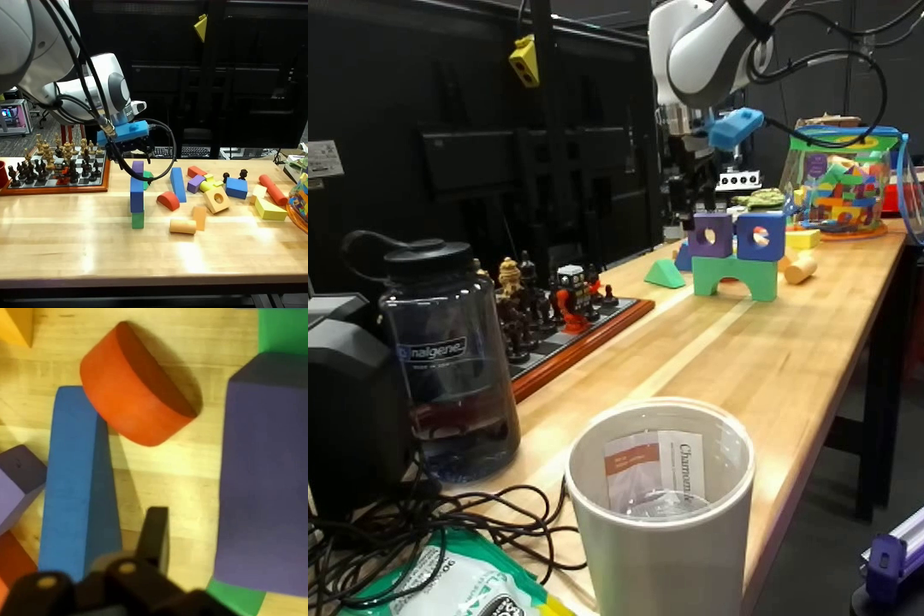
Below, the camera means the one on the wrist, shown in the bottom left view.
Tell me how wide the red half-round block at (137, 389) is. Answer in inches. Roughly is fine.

2 inches

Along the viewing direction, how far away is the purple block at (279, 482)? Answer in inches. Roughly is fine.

6 inches

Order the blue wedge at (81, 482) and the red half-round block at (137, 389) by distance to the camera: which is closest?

the red half-round block

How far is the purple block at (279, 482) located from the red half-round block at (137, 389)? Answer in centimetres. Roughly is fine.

15 centimetres

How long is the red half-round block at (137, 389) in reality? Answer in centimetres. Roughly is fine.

7 centimetres

